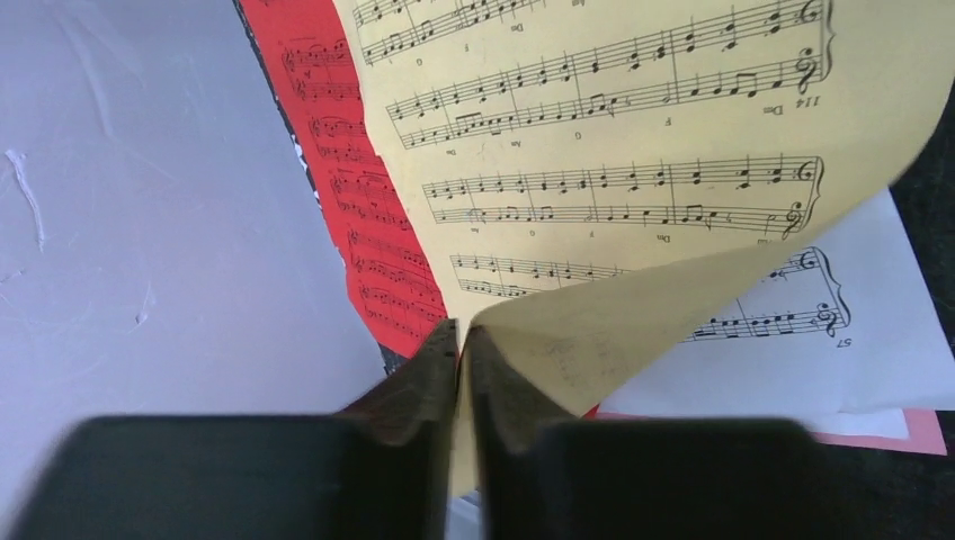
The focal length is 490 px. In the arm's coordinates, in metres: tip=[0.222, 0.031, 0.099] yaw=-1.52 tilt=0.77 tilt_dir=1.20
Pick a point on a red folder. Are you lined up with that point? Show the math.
Red folder: at (338, 146)
Where the gripper would land if lowered straight down: (590, 238)
Gap right in the image ≈ -0.159 m
Gap up in the image ≈ 0.004 m
Image right, in the arm's axes = (cos(yaw), sin(yaw)) = (cos(-1.52), sin(-1.52)) = (0.051, -0.999)
Image up, in the arm's axes = (-sin(yaw), cos(yaw)) = (0.999, 0.051)
Move = gap right * image right + gap up * image up = -0.159 * (0.051, -0.999) + 0.004 * (0.999, 0.051) = (-0.004, 0.159) m
Target = tip + move = (0.222, 0.031) + (-0.004, 0.159) = (0.218, 0.190) m
Length of the move = sqrt((-0.004)^2 + 0.159^2) = 0.159 m
Lined up (within 0.02 m)? 0.159 >= 0.02, so no
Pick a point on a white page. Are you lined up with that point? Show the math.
White page: at (867, 349)
Where the gripper would land if lowered straight down: (590, 238)
Gap right in the image ≈ 0.097 m
Gap up in the image ≈ -0.002 m
Image right, in the arm's axes = (cos(yaw), sin(yaw)) = (cos(-1.52), sin(-1.52)) = (0.051, -0.999)
Image up, in the arm's axes = (-sin(yaw), cos(yaw)) = (0.999, 0.051)
Move = gap right * image right + gap up * image up = 0.097 * (0.051, -0.999) + (-0.002) * (0.999, 0.051) = (0.003, -0.097) m
Target = tip + move = (0.222, 0.031) + (0.003, -0.097) = (0.225, -0.066) m
Length of the move = sqrt(0.003^2 + (-0.097)^2) = 0.097 m
Lined up (within 0.02 m)? 0.097 >= 0.02, so no
